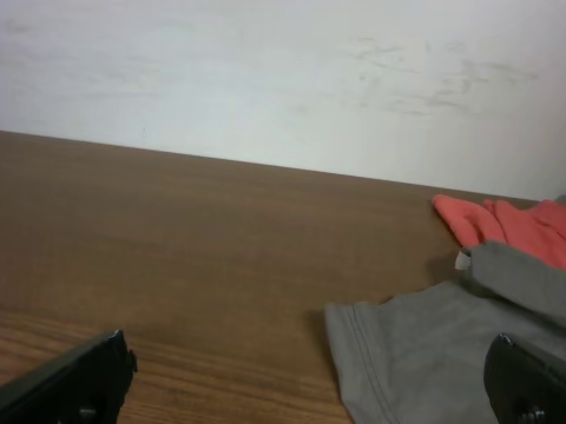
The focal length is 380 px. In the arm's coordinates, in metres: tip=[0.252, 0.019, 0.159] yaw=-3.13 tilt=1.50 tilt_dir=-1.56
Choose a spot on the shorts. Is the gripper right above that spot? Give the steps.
Shorts: at (466, 342)
Spot straight below the gripper: below the picture
Error right in the picture ≈ 0.152 m
Error up in the picture ≈ 0.172 m
Picture right, in the arm's axes = (cos(yaw), sin(yaw)) = (cos(-3.13), sin(-3.13)) = (-1.000, -0.012)
Picture up, in the arm's axes = (-sin(yaw), cos(yaw)) = (0.012, -1.000)
Move = error right × picture right + error up × picture up = 0.152 × (-1.000, -0.012) + 0.172 × (0.012, -1.000) = (-0.150, -0.174) m
New position = tip + move = (0.252, 0.019) + (-0.150, -0.174) = (0.102, -0.155) m
Distance to move = √((-0.150)² + (-0.174)²) = 0.230 m
Lined up (within 0.02 m)? 0.230 ≥ 0.02, so no
